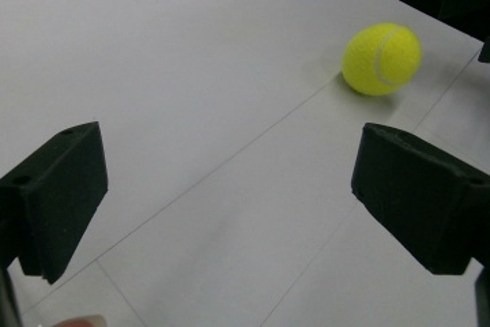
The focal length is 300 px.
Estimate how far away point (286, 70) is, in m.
0.310
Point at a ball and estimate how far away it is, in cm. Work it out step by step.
Position in the image: (381, 59)
Opposite edges: (381, 23), (381, 94)
Span in pixels = 94 - 23 = 71 px
True span ≈ 6.4 cm
Depth = focal length · true span / span in pixels = 300 · 6.4 / 71 = 27.0 cm
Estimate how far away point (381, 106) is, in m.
0.304
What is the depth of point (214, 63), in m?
0.295
